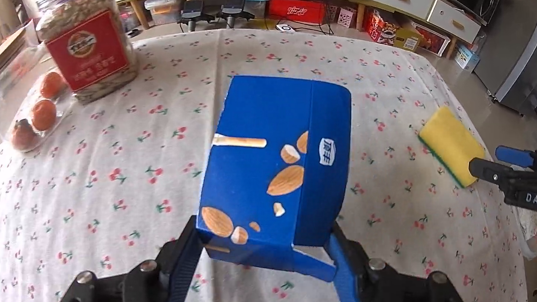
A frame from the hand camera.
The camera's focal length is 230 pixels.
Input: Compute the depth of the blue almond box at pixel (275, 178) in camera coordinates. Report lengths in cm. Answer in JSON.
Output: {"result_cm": 10.2}
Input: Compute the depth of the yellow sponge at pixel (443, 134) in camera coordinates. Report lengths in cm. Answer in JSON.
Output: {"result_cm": 18.3}
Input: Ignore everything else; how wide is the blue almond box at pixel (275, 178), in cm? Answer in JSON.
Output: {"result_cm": 6.6}
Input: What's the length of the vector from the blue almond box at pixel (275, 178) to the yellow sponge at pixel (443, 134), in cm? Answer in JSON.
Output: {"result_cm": 20.5}
